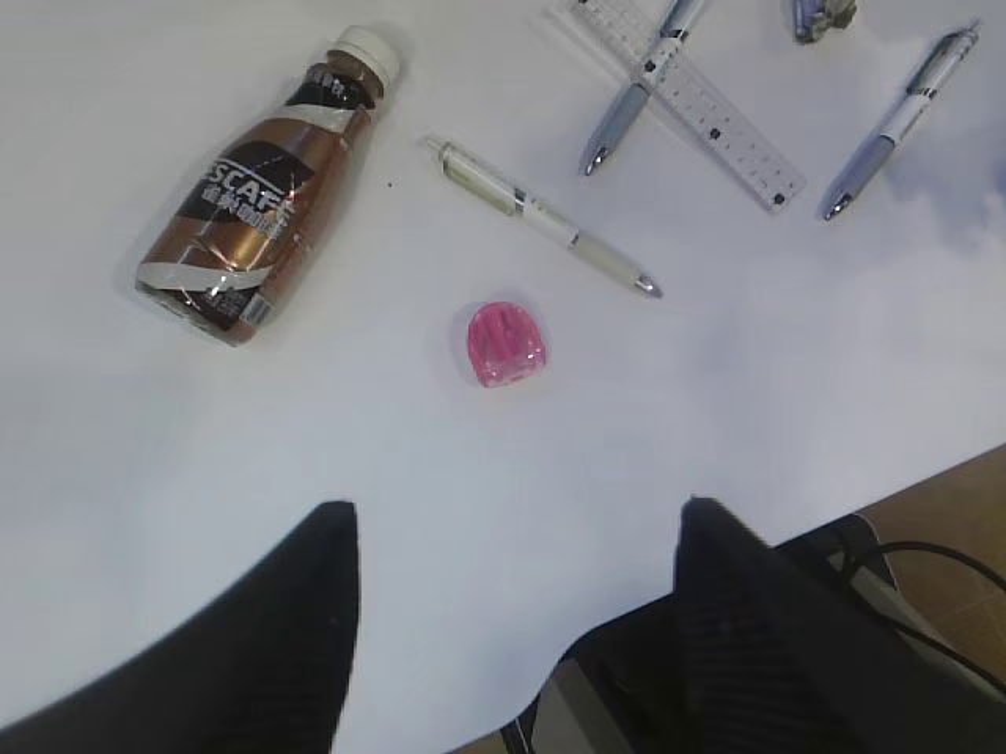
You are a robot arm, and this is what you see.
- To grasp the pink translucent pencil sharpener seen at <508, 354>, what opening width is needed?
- around 1.4 inches
